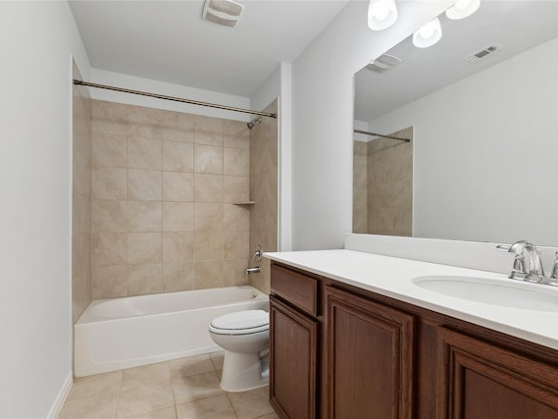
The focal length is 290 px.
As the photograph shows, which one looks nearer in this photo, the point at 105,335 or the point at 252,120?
the point at 105,335

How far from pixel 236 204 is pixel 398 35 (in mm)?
2141

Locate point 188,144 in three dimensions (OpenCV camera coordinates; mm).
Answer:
(-902, -648, 2934)

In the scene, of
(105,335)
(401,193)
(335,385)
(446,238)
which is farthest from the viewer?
(105,335)

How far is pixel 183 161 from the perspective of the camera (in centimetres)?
291

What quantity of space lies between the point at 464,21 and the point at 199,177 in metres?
2.42

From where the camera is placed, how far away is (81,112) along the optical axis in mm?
2190

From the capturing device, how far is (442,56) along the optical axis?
4.15ft

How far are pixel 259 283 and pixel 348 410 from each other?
1991 millimetres

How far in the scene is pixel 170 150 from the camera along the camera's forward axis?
2867 millimetres

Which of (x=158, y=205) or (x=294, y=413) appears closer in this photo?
(x=294, y=413)

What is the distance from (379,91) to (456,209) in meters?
0.80

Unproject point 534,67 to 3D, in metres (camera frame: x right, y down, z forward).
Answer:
(0.84, -0.47, 0.93)

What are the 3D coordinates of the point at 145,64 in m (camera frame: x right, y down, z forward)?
(-1.14, -1.24, 2.52)

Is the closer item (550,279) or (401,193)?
(550,279)

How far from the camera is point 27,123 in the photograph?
1.21 meters

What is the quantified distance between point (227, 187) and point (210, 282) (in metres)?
0.99

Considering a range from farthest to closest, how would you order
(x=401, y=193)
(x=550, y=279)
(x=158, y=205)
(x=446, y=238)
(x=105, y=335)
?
(x=158, y=205), (x=105, y=335), (x=401, y=193), (x=446, y=238), (x=550, y=279)

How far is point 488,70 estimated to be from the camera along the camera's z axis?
3.50ft

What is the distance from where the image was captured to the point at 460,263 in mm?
1101

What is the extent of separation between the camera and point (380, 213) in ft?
5.17

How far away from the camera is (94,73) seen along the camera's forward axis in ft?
8.58

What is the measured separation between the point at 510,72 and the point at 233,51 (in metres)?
1.91
